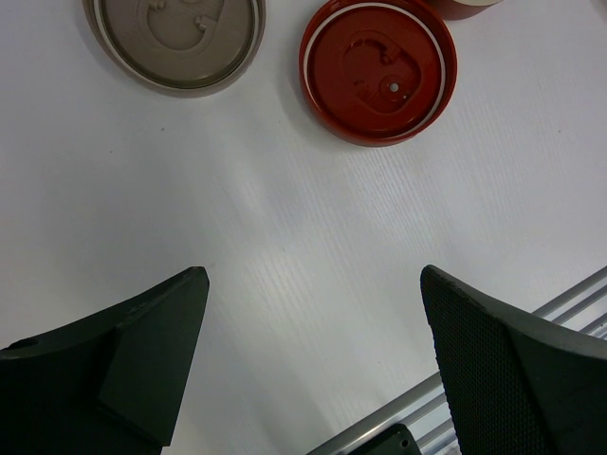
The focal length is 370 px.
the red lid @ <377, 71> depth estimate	11.1in
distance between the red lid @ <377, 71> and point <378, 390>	10.8in
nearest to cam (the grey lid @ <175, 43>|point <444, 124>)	The grey lid @ <175, 43>
